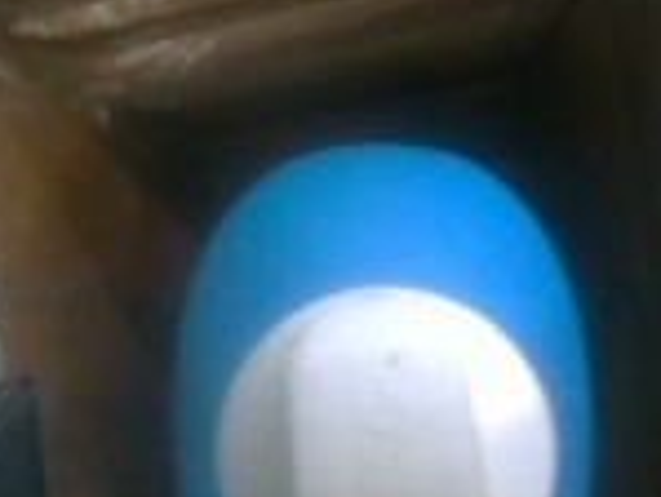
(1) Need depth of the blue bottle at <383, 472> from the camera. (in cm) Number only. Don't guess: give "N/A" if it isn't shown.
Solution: 8.7
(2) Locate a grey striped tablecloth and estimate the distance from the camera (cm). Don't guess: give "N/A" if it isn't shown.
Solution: N/A
